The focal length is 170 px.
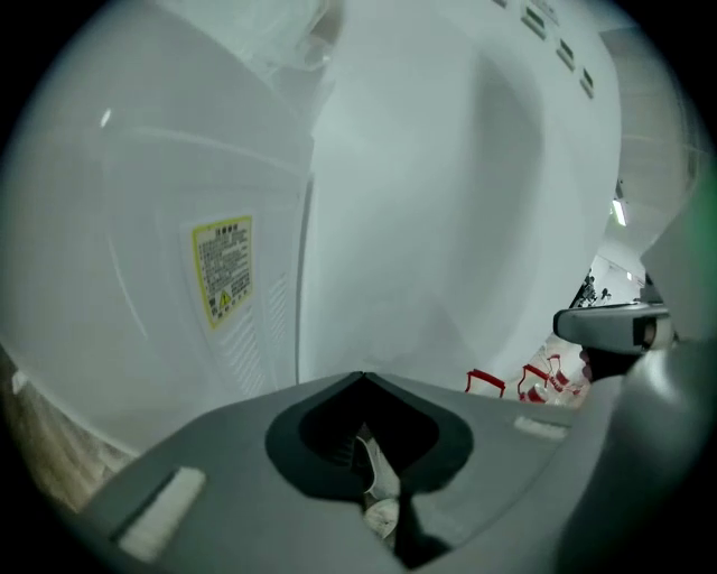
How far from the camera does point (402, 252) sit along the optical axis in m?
0.284

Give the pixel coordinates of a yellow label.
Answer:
(223,271)

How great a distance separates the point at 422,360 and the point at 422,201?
406mm

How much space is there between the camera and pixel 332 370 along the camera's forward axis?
1.448 feet

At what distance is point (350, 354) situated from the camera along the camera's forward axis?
1.348ft

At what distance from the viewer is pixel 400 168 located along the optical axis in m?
0.217

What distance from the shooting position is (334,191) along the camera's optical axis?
0.229 metres

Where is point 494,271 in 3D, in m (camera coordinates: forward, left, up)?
(0.312, -0.295, 0.035)

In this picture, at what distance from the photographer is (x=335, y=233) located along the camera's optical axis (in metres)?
0.261

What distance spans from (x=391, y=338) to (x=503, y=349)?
0.420m

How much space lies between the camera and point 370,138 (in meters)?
0.193

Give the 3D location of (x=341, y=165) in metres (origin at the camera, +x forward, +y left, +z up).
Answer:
(0.211, 0.027, 0.176)

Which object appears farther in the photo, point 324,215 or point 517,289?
point 517,289

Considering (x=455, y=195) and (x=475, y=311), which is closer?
(x=455, y=195)

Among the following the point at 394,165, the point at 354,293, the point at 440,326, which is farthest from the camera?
the point at 440,326

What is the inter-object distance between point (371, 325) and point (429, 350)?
192mm

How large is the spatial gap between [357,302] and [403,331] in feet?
0.453

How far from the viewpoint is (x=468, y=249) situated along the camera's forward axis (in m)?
0.285
